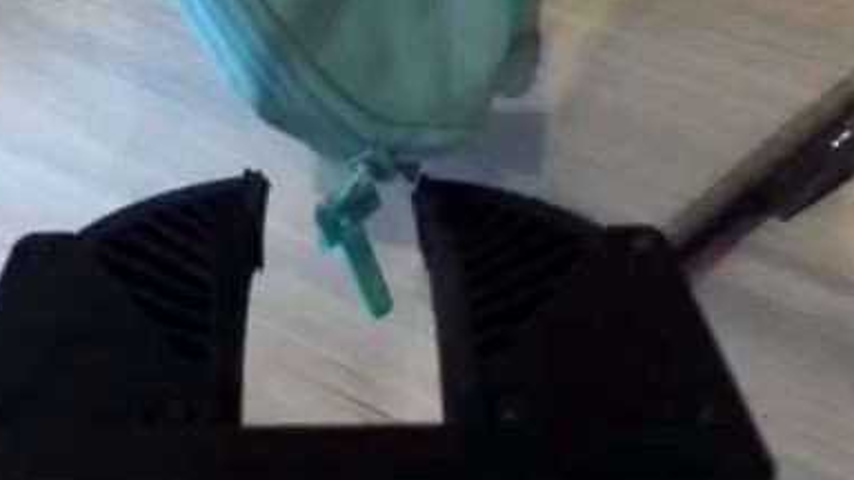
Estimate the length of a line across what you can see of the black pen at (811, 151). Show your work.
Real span ~ 2.1 cm
Edges: (787, 120), (838, 187)
Span in pixels = sqrt((838 - 787)**2 + (187 - 120)**2) = 84 px
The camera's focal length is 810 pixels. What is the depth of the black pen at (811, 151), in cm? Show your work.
Distance from the camera = focal length * real span / span in pixels = 810 * 2.1 / 84 = 20.2 cm
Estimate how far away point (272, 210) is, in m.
0.286
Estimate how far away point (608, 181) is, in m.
0.243
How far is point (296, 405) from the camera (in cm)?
30.9
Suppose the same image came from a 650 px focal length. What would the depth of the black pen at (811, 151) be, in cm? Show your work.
Distance from the camera = focal length * real span / span in pixels = 650 * 2.1 / 84 = 16.2 cm
